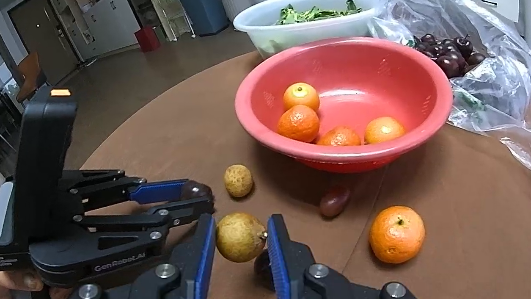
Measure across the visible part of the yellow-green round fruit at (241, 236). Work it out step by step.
Real size ≈ 2.7 cm
Edges: (241, 211), (241, 263)
Size in pixels = 263 - 211 = 52 px
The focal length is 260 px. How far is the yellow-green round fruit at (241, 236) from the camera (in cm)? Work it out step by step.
Distance = focal length × real size / size in pixels = 260 × 2.7 / 52 = 13.5 cm
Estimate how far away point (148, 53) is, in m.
2.843
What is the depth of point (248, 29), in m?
0.302
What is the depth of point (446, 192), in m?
0.156
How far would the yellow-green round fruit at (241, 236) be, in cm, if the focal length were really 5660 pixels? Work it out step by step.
Distance = focal length × real size / size in pixels = 5660 × 2.7 / 52 = 293.9 cm
